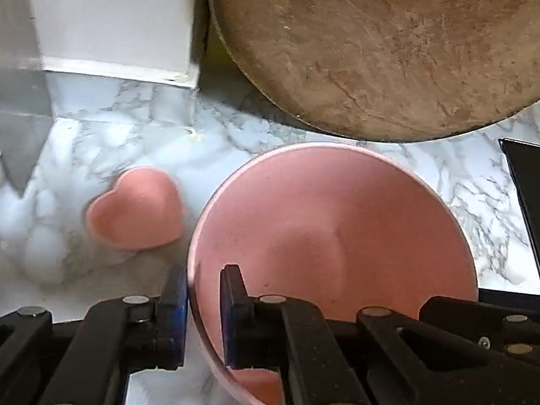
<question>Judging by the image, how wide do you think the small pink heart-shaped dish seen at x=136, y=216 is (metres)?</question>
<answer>about 0.076 metres</answer>
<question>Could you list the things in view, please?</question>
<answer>There is a large pink bowl, a small pink heart-shaped dish, a round brown board-like object, a marble-patterned surface, a dark object at the right edge, a greyish panel at the left edge, a white wall-like surface and black gripper parts.</answer>
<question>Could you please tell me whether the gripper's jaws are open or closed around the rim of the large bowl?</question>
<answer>The jaws appear to be open, with one on each side of the bowl's rim.</answer>
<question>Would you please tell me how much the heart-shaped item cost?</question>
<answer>Sorry, the photo can't show its price.</answer>
